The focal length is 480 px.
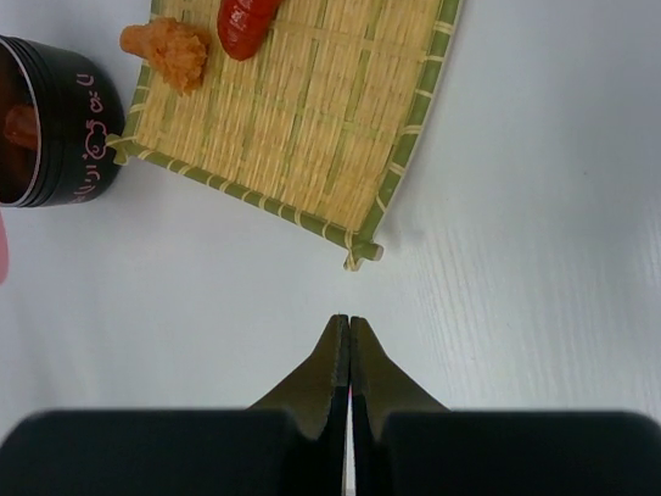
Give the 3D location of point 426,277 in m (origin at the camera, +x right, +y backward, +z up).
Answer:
(0.053, -0.258, -0.016)

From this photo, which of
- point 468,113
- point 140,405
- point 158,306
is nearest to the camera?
point 468,113

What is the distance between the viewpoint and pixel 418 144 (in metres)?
0.250

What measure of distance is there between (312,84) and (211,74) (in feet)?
0.256

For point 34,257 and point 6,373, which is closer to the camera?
point 34,257

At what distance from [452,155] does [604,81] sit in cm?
7.4

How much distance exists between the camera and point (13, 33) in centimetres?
43.8

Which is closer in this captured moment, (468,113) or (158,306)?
(468,113)

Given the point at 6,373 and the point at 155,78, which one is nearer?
the point at 155,78

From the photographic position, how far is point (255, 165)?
304 mm

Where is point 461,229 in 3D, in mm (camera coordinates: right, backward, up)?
(68, -244, 9)

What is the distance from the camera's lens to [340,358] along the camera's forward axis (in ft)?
0.348

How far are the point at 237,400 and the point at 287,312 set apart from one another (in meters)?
0.090

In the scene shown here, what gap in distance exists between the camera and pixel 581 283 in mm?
216

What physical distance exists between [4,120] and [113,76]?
102mm

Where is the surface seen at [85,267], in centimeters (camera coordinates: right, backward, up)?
(-21.7, -43.3, -1.8)

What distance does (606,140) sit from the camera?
0.203 metres

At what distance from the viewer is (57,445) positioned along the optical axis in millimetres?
34

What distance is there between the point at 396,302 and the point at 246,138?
13.9cm

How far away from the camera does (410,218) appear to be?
0.849 feet

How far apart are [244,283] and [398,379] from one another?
24.9 centimetres

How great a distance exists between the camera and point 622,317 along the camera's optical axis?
8.21 inches

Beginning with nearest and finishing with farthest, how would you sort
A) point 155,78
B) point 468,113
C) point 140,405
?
point 468,113 → point 155,78 → point 140,405
